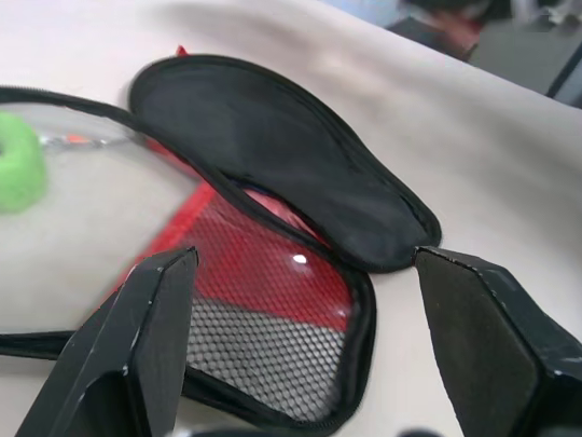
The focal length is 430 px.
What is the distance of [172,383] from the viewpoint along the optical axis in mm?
76

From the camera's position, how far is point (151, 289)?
0.072m

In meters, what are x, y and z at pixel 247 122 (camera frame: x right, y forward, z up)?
(-0.035, 0.342, 0.077)

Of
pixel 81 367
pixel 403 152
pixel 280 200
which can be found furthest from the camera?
pixel 403 152

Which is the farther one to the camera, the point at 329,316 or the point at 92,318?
the point at 329,316

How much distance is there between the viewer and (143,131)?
0.282 meters

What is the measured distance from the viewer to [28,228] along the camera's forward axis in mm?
205

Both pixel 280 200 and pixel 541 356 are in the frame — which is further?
pixel 280 200

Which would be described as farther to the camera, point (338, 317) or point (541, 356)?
point (338, 317)

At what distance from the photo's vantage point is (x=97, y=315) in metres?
0.067

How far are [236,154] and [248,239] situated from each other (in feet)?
0.288

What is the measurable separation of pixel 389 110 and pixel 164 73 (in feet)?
0.776

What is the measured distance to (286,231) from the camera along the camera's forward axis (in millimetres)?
248

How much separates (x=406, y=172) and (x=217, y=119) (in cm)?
16.8

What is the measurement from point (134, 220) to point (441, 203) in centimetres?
24.1

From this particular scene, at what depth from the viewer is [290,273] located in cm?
22.6

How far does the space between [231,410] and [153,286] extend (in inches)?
4.14

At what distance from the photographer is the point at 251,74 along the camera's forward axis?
0.395 m

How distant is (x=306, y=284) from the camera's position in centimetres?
22.4

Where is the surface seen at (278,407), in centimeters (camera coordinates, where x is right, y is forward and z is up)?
(-0.5, 16.5, -7.4)

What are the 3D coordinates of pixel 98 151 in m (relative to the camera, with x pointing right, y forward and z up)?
(-0.120, 0.261, 0.042)

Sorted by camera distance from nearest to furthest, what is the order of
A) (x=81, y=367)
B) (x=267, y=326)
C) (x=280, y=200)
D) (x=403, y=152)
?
(x=81, y=367), (x=267, y=326), (x=280, y=200), (x=403, y=152)

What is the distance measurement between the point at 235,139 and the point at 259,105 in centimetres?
6.7
